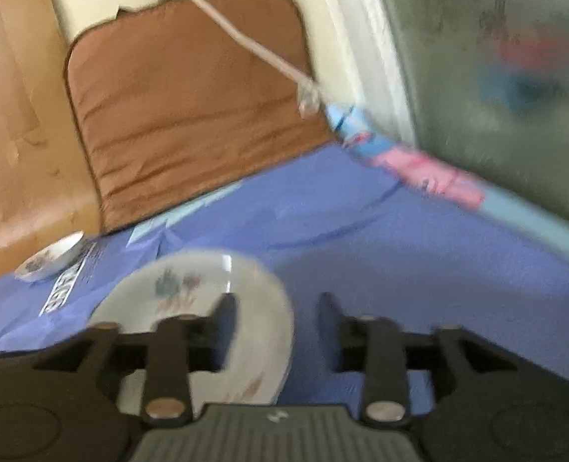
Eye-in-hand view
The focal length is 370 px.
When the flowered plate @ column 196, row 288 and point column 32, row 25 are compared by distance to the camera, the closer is the flowered plate @ column 196, row 288.
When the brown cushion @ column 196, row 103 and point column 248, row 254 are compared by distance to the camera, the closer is point column 248, row 254.
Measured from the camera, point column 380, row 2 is 18.7 inches away.
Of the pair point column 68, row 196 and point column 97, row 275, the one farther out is point column 68, row 196.
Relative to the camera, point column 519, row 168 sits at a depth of 15.6 inches.
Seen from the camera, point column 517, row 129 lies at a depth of 14.6 inches.
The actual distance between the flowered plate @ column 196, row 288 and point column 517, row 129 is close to 15.8 inches.
